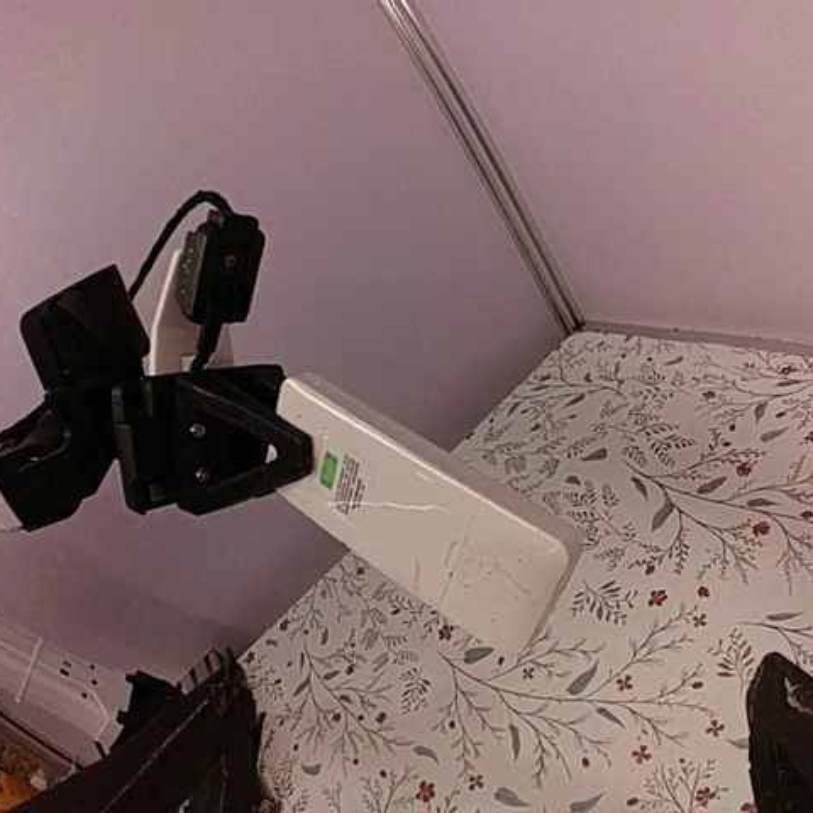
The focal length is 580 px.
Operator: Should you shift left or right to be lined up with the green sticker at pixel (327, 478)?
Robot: left
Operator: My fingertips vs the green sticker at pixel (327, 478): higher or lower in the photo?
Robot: lower
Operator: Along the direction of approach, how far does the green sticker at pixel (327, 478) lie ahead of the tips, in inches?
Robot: 5.0 inches
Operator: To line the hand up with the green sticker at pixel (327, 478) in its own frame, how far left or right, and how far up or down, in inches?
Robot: left by 2.6 inches; down by 1.3 inches
